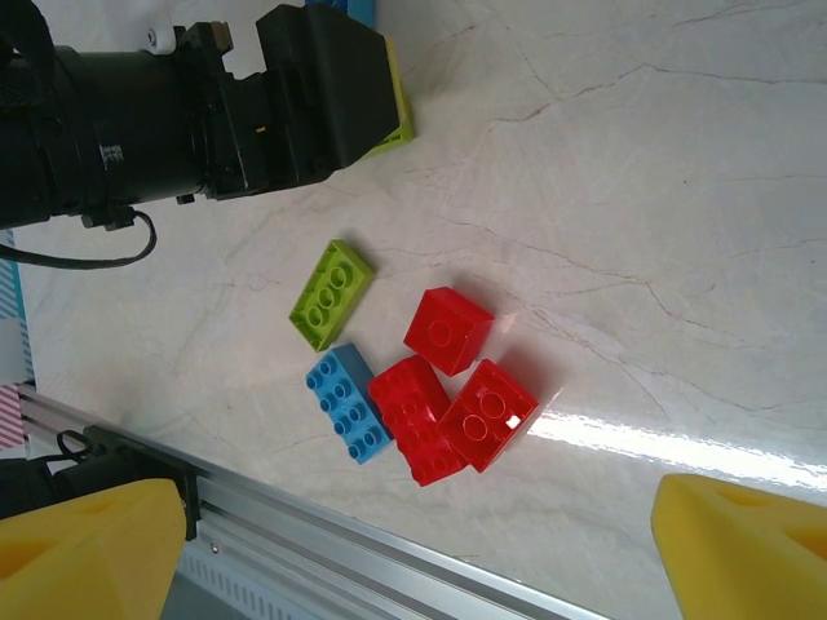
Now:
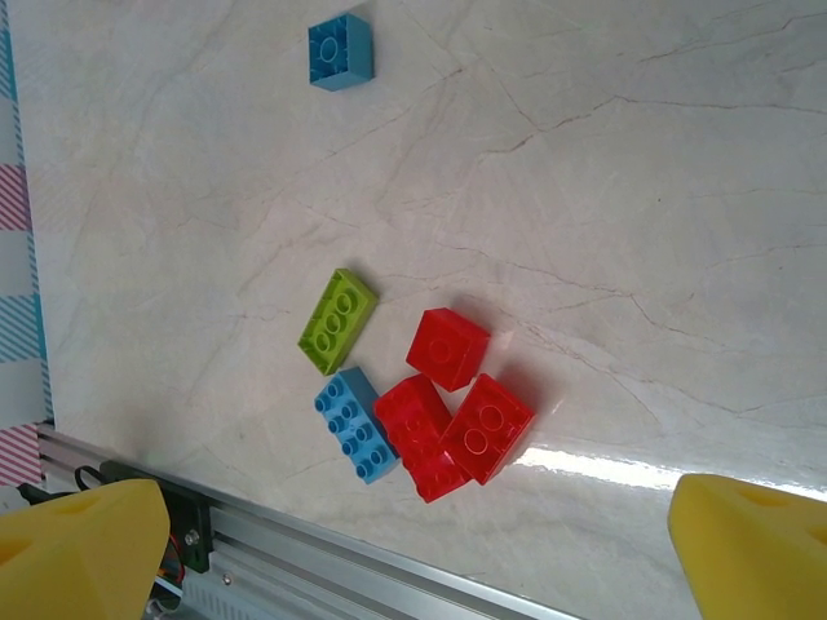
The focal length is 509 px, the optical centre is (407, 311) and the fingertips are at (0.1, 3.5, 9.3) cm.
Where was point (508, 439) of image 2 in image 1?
[509, 427]
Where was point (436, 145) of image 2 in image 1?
[442, 110]
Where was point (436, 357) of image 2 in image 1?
[435, 339]
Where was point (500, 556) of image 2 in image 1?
[495, 540]
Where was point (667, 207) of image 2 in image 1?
[693, 190]
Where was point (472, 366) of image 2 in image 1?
[473, 350]
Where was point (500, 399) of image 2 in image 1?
[503, 387]
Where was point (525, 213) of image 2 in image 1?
[536, 189]
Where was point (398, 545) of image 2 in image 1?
[390, 524]
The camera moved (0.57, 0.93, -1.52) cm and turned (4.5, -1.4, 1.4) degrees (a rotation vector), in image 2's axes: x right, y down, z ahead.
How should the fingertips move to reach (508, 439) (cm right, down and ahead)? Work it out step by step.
In image 1: (509, 427)
Lens distortion: small
With the camera's turn undone = (509, 427) rotated by (-4.5, 1.4, -1.4) degrees = (528, 468)
Parallax in y = 468 - 439 = 29 px
Pixels from centre = 468 - 311 = 157 px
Depth = (focal length * move down - pixels from centre * move ahead) / parallax = (509 * 0.93 - 157 * (-1.52)) / 29 = (473.37 - (-238.64)) / 29 = 712.01 / 29 = 24.6 cm
Right of the camera = (x - centre x) * depth / focal length = (508 - 407) * 24.6 / 509 = 4.9 cm
Down from the camera = (y - centre y) * depth / focal length = (439 - 311) * 24.6 / 509 = 6.2 cm
From the fingertips = (right, down, depth) - fingertips = (4.9, 6.2, 24.6) - (0.1, 3.5, 9.3) = (4.8, 2.7, 15.3) cm
Between the fingers? no
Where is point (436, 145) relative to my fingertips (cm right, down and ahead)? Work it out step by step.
In image 1: (442, 110)
Lens distortion: small
With the camera's turn undone = (442, 110) rotated by (-4.5, 1.4, -1.4) degrees = (449, 154)
Parallax in x = 449 - 436 = 13 px
Pixels from centre = 449 - 407 = 42 px
Depth = (focal length * move right - pixels from centre * move ahead) / parallax = (509 * 0.57 - 42 * (-1.52)) / 13 = (290.13 - (-63.84)) / 13 = 353.97 / 13 = 27.2 cm
Right of the camera = (x - centre x) * depth / focal length = (436 - 407) * 27.2 / 509 = 1.5 cm
Down from the camera = (y - centre y) * depth / focal length = (145 - 311) * 27.2 / 509 = -8.9 cm
From the fingertips = (right, down, depth) - fingertips = (1.5, -8.9, 27.2) - (0.1, 3.5, 9.3) = (1.4, -12.4, 17.9) cm
Between the fingers? no
